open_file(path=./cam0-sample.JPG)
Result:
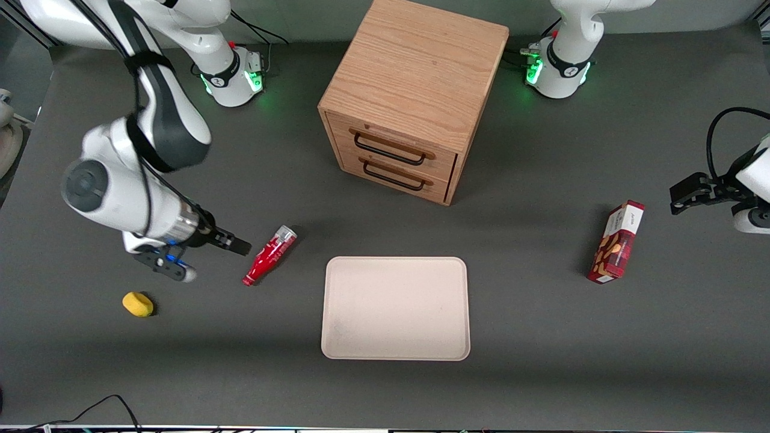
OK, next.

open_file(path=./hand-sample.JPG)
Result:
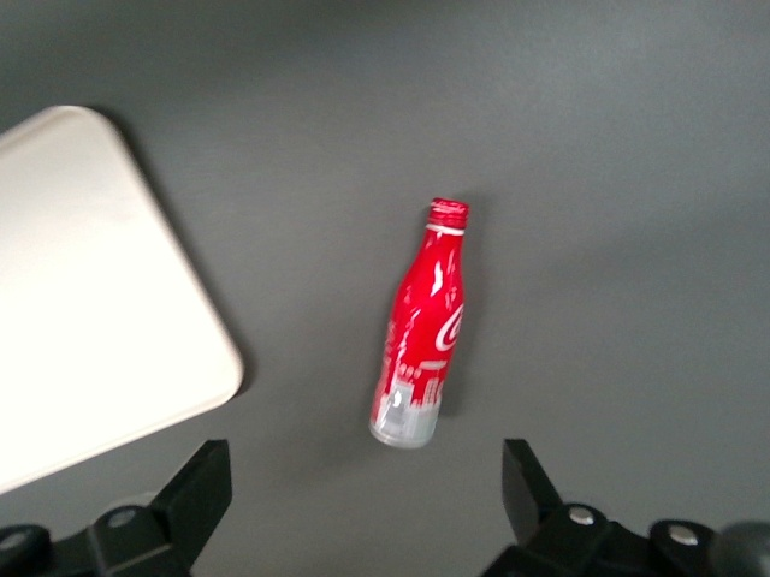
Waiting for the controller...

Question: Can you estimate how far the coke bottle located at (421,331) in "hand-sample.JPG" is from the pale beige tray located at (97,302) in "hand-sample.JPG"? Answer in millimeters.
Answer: 275

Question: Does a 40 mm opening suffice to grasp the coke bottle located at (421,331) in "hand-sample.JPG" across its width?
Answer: No.

